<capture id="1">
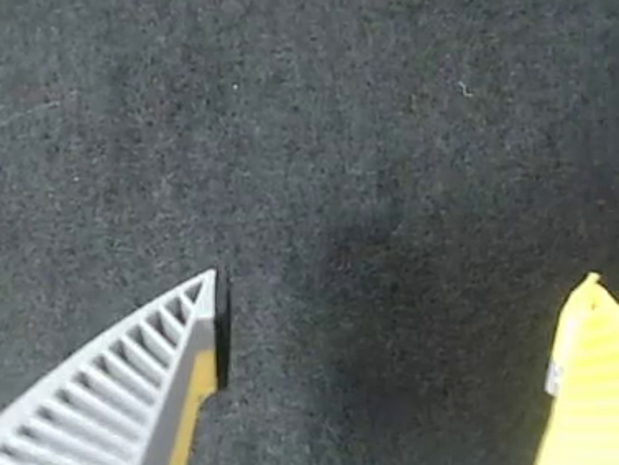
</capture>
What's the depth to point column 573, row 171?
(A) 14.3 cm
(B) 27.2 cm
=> A
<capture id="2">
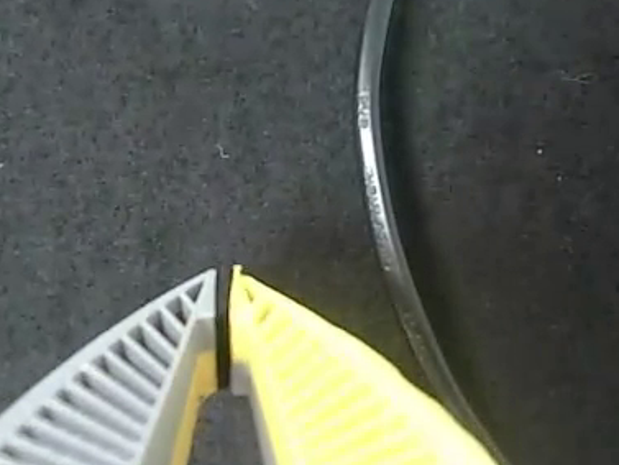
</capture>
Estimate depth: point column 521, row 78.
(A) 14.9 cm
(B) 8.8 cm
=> A
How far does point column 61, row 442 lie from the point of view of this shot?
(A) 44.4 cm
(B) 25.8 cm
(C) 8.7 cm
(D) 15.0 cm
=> C
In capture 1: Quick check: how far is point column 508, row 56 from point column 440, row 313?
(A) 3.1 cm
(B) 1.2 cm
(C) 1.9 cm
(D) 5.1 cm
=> D
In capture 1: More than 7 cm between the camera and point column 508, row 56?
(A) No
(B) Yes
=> B
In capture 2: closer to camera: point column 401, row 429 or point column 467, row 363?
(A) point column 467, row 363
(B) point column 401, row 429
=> B
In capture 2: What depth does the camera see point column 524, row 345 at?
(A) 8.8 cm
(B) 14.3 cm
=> B
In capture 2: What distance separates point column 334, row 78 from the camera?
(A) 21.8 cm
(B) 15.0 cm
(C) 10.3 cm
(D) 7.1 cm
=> B
